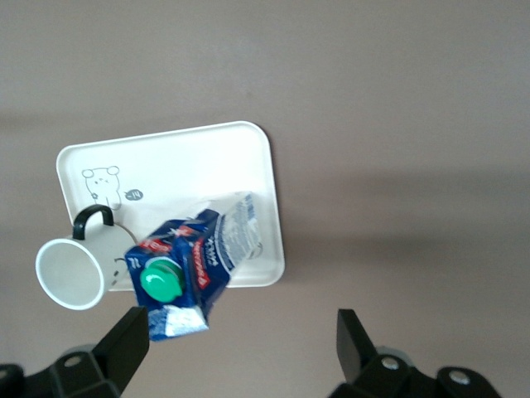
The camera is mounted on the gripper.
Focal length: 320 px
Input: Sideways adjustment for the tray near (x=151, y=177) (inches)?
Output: 5.7 in to the left
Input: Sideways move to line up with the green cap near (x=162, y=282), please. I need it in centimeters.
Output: 6.7 cm to the left
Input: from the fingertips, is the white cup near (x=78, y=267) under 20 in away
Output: yep
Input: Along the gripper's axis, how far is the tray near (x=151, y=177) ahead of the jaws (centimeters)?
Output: 28.4 cm
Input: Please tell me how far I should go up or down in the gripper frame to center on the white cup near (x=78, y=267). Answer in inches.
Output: 2.7 in down
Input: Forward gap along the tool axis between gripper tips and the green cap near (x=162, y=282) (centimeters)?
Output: 7.6 cm
